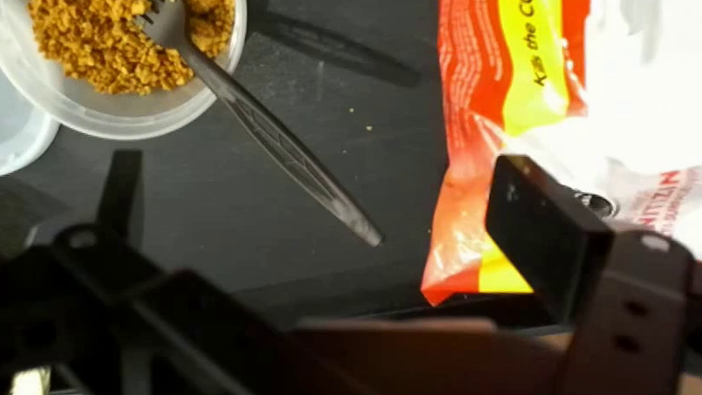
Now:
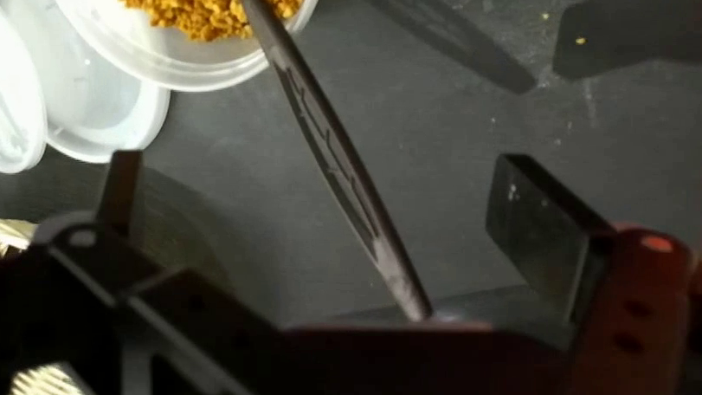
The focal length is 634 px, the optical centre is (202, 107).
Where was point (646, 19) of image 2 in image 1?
[406, 120]
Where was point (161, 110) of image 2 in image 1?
[48, 138]
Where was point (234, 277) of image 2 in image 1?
hidden
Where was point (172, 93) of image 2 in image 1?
[61, 127]
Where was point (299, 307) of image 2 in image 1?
hidden
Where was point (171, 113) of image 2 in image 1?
[56, 141]
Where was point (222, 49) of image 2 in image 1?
[124, 103]
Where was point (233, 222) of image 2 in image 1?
hidden
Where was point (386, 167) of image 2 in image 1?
[232, 196]
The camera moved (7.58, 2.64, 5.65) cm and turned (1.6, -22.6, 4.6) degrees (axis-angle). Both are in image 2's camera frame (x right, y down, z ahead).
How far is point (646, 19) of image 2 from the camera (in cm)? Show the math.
Same point in image 1: (406, 120)
Lens distortion: small
Corrected for the turn = (406, 120) rotated by (-1.6, 22.6, -4.6) degrees = (744, 111)
Shift in x = 744 - 646 = 98 px
Pixels from centre = 744 - 202 = 542 px
Depth = (focal length × move right - pixels from centre × move ahead) / shift = (634 × 7.58 - 542 × 5.65) / 98 = (4805.72 - 3062.3) / 98 = 1743.42 / 98 = 17.8 cm
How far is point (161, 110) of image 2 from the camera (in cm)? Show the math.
Same point in image 1: (48, 138)
Lens distortion: small
Corrected for the turn = (48, 138) rotated by (-1.6, 22.6, -4.6) degrees = (305, 157)
Shift in x = 305 - 161 = 144 px
Pixels from centre = 305 - 202 = 103 px
Depth = (focal length × move right - pixels from centre × move ahead) / shift = (634 × 7.58 - 103 × 5.65) / 144 = (4805.72 - 581.95) / 144 = 4223.77 / 144 = 29.3 cm
